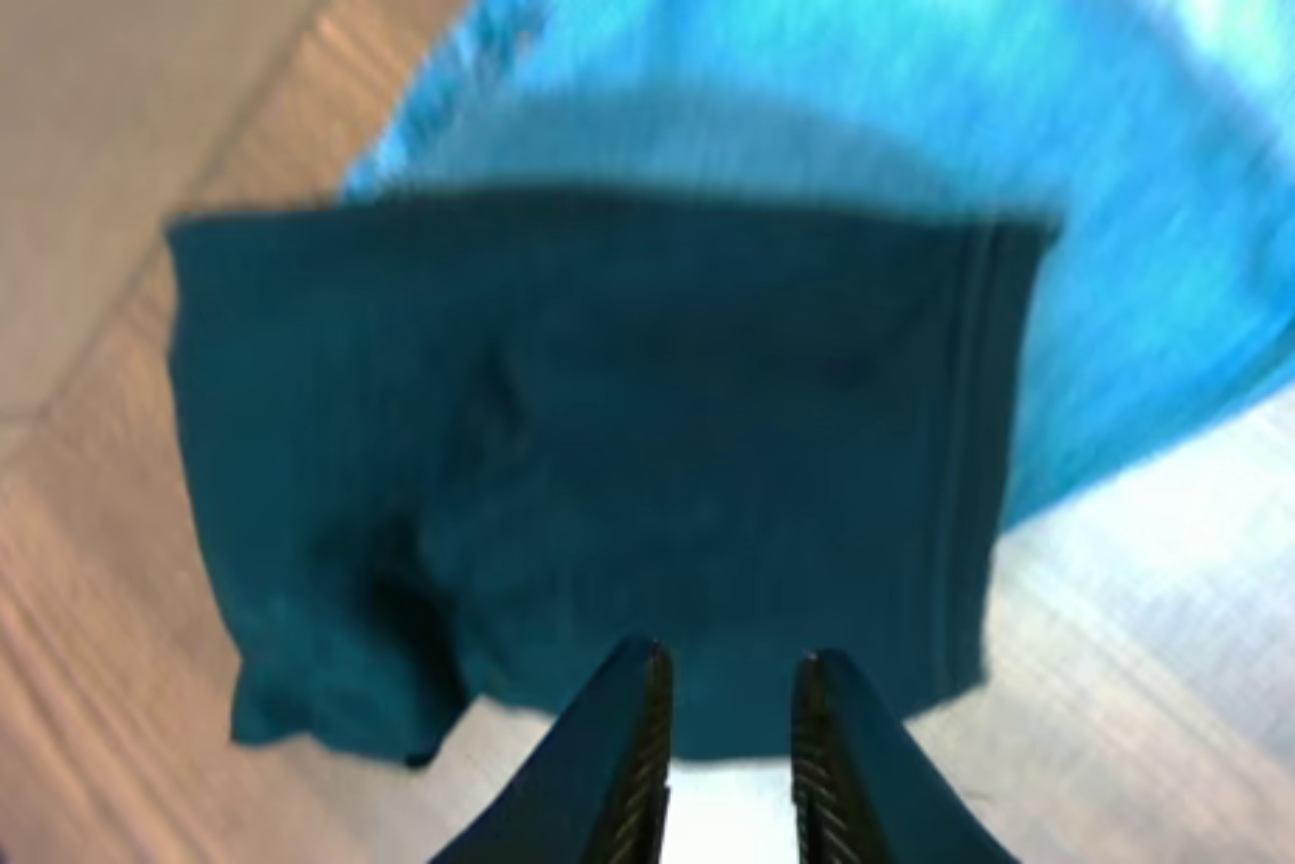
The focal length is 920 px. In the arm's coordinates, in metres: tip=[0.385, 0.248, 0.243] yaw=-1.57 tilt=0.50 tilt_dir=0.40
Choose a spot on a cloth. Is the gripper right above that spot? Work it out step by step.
Cloth: pixel (586, 415)
Spot straight below the gripper: (856, 486)
Offset right in the image ≈ -0.069 m
Offset up in the image ≈ 0.019 m
Image right, in the arm's axes = (cos(yaw), sin(yaw)) = (cos(-1.57), sin(-1.57)) = (0.001, -1.000)
Image up, in the arm's axes = (-sin(yaw), cos(yaw)) = (1.000, 0.001)
Move = offset right × image right + offset up × image up = -0.069 × (0.001, -1.000) + 0.019 × (1.000, 0.001) = (0.019, 0.069) m
New position = tip + move = (0.385, 0.248) + (0.019, 0.069) = (0.404, 0.317) m
Distance to move = √(0.019² + 0.069²) = 0.072 m
Lined up (within 0.02 m)? 0.072 ≥ 0.02, so no
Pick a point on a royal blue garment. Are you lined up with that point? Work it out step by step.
Royal blue garment: pixel (995, 4)
Spot straight below the gripper: (856, 486)
Offset right in the image ≈ 0.037 m
Offset up in the image ≈ 0.140 m
Image right, in the arm's axes = (cos(yaw), sin(yaw)) = (cos(-1.57), sin(-1.57)) = (0.001, -1.000)
Image up, in the arm's axes = (-sin(yaw), cos(yaw)) = (1.000, 0.001)
Move = offset right × image right + offset up × image up = 0.037 × (0.001, -1.000) + 0.140 × (1.000, 0.001) = (0.140, -0.037) m
New position = tip + move = (0.385, 0.248) + (0.140, -0.037) = (0.525, 0.211) m
Distance to move = √(0.140² + (-0.037)²) = 0.145 m
Lined up (within 0.02 m)? 0.145 ≥ 0.02, so no
